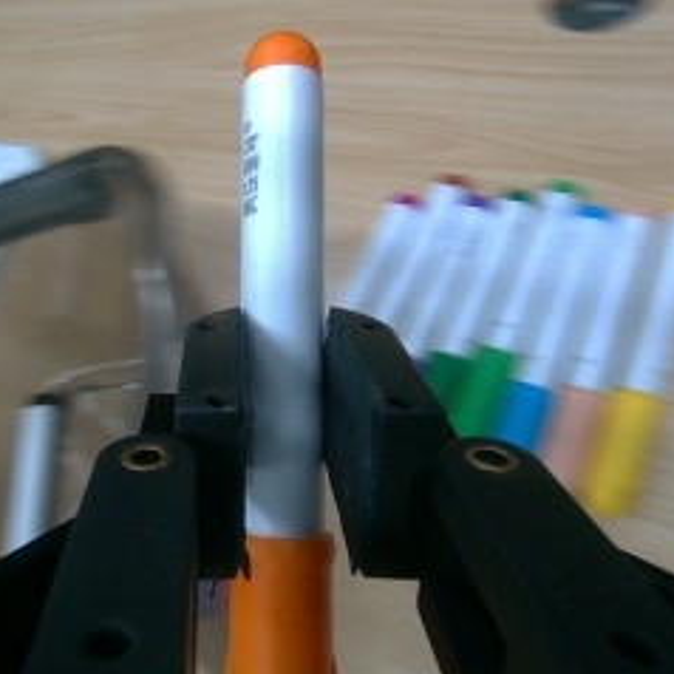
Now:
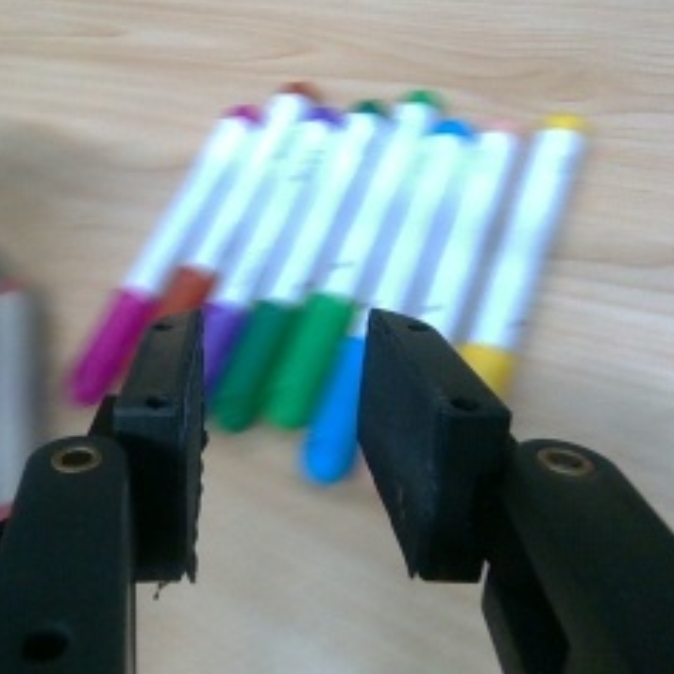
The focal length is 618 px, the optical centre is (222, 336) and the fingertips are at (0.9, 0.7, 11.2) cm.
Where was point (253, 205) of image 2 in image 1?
[422, 275]
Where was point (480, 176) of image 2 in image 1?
[621, 251]
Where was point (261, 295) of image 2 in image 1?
[436, 349]
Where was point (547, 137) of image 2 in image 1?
out of view
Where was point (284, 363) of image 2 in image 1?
[459, 405]
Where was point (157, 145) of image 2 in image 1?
[330, 225]
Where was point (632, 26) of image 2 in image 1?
out of view
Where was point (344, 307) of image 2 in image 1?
[505, 358]
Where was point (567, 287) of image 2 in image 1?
out of view
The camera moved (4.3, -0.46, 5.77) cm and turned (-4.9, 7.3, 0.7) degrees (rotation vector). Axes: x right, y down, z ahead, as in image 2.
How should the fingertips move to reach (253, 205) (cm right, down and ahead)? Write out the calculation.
Same point in image 1: (422, 275)
Lens distortion: small
Without the rotation = (422, 275) rotated by (4.9, -7.3, -0.7) degrees = (339, 222)
Disparity in x = 339 - 253 = 86 px
Pixels from centre = 339 - 222 = 117 px
Depth = (focal length × move right - pixels from centre × move ahead) / disparity = (618 × 4.3 - 117 × 5.77) / 86 = (2657.4 - 675.09) / 86 = 1982.31 / 86 = 23.1 cm
Right of the camera = (x - centre x) × depth / focal length = (253 - 222) × 23.1 / 618 = 1.2 cm
Down from the camera = (y - centre y) × depth / focal length = (205 - 336) × 23.1 / 618 = -4.9 cm
From the fingertips = (right, down, depth) - fingertips = (1.2, -4.9, 23.1) - (0.9, 0.7, 11.2) = (0.3, -5.6, 11.9) cm
Between the fingers? no
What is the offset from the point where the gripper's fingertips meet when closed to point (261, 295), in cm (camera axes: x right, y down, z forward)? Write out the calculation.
Same point in image 1: (436, 349)
Lens distortion: small
Without the rotation = (436, 349) rotated by (4.9, -7.3, -0.7) degrees = (351, 294)
Disparity in x = 351 - 261 = 90 px
Pixels from centre = 351 - 222 = 129 px
Depth = (focal length × move right - pixels from centre × move ahead) / disparity = (618 × 4.3 - 129 × 5.77) / 90 = (2657.4 - 744.33) / 90 = 1913.07 / 90 = 21.3 cm
Right of the camera = (x - centre x) × depth / focal length = (261 - 222) × 21.3 / 618 = 1.3 cm
Down from the camera = (y - centre y) × depth / focal length = (295 - 336) × 21.3 / 618 = -1.4 cm
From the fingertips = (right, down, depth) - fingertips = (1.3, -1.4, 21.3) - (0.9, 0.7, 11.2) = (0.4, -2.1, 10.1) cm
Between the fingers? no
